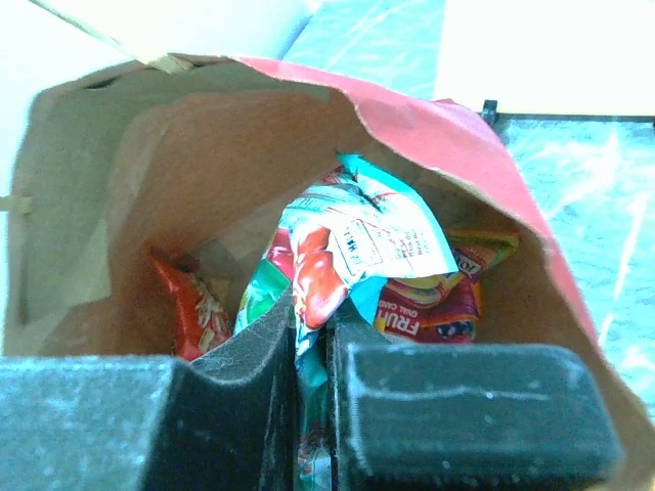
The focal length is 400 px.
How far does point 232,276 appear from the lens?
0.396 meters

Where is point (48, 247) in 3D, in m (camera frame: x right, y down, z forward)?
(-0.111, 0.002, 0.154)

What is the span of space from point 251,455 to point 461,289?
0.822 feet

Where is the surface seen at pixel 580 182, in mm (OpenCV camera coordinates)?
(222, -54, 361)

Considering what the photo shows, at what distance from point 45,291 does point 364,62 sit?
19.86 inches

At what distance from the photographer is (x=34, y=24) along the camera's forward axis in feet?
1.340

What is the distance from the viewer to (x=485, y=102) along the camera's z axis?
397 mm

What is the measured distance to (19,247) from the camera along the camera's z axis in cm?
14.2

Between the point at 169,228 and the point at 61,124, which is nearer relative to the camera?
the point at 61,124

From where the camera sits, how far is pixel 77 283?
17.3 cm

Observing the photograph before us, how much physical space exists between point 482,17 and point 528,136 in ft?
0.417

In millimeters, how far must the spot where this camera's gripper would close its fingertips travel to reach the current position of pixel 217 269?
268

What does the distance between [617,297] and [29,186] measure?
0.372 m

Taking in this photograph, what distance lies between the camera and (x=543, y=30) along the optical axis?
14.65 inches

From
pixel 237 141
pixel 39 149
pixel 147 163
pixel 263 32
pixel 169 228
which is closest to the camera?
pixel 39 149

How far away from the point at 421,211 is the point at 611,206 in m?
0.304

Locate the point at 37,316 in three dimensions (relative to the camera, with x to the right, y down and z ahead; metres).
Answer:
(-0.116, 0.029, 0.155)

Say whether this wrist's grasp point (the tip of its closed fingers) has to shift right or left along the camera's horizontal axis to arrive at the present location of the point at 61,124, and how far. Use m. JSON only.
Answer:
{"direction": "left", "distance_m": 0.094}

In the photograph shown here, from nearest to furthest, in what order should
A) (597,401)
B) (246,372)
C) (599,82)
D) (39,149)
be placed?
(597,401), (246,372), (39,149), (599,82)

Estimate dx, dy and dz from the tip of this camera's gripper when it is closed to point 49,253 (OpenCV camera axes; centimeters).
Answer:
(-10.8, -1.3, 0.6)

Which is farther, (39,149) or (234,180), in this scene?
(234,180)

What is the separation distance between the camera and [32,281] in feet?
0.492

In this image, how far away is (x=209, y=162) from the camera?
0.258 metres

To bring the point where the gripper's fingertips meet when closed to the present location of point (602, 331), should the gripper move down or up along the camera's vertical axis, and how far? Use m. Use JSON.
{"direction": "down", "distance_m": 0.051}

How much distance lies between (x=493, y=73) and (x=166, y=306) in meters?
0.367

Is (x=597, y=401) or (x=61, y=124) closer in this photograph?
(x=597, y=401)

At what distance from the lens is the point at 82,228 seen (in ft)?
0.561
